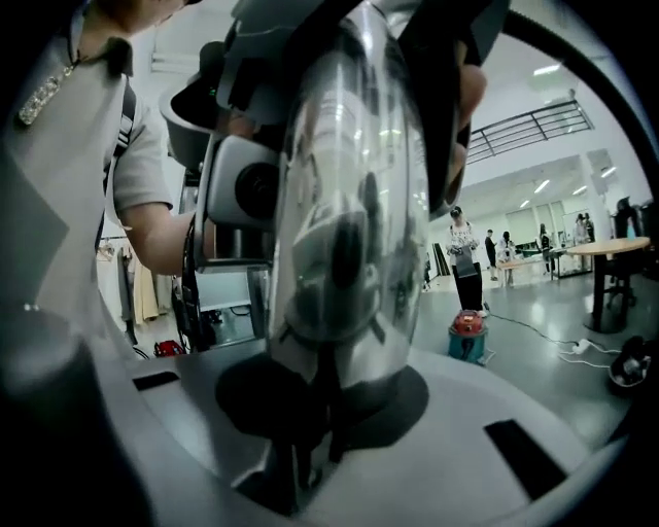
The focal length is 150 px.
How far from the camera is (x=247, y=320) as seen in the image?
2078 mm

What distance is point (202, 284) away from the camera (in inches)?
67.51

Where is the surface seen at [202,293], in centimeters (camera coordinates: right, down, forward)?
(-160.4, 48.1, 169.6)

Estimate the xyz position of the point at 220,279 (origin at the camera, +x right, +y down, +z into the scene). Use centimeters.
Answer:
(-142.2, 30.5, 188.2)

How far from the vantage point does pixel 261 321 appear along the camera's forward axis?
211.5cm

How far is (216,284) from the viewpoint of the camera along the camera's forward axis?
6.031 feet

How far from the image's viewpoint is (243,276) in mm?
2086

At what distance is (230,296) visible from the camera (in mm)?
1924

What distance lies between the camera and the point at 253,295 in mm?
2106

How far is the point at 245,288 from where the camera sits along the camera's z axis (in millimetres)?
2077

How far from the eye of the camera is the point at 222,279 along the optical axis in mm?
1899
